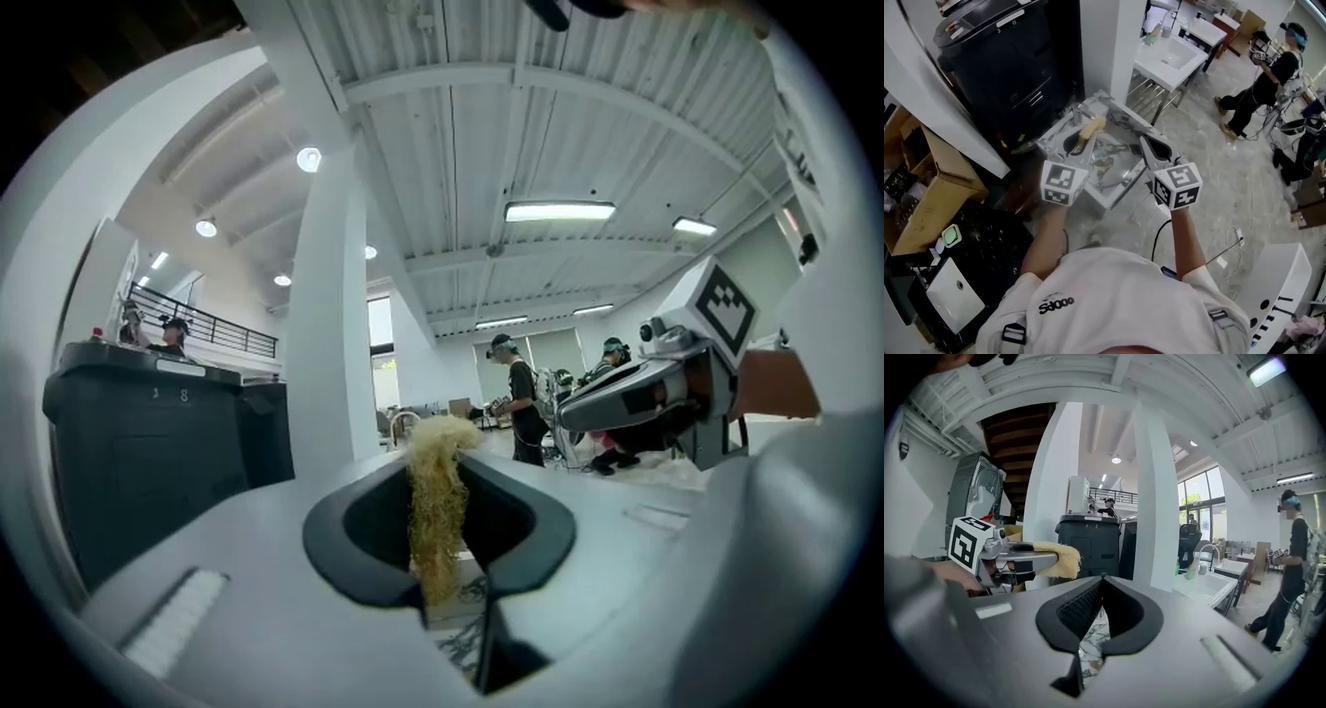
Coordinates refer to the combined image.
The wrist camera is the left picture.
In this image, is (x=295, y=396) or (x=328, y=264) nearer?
(x=295, y=396)

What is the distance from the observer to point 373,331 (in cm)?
566.5

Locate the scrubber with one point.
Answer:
(440, 518)

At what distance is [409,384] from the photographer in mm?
5204

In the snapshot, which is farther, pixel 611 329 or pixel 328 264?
pixel 611 329

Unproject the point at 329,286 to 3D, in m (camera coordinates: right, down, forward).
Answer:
(-0.375, -0.225, 0.667)

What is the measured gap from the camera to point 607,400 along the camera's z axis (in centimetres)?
13.0

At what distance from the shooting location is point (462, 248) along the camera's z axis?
2454 mm

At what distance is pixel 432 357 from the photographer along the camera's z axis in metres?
5.227

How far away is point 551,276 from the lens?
344.3cm

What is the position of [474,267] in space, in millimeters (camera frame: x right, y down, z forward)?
(557, -1229, 2917)

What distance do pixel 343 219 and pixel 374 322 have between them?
16.952 feet

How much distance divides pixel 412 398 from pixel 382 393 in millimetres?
828

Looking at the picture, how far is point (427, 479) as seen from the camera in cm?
8.1

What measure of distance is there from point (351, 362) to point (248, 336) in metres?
6.184

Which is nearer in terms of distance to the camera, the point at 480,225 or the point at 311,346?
the point at 311,346

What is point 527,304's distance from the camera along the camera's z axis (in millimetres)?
4198

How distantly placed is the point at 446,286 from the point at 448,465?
11.360 feet
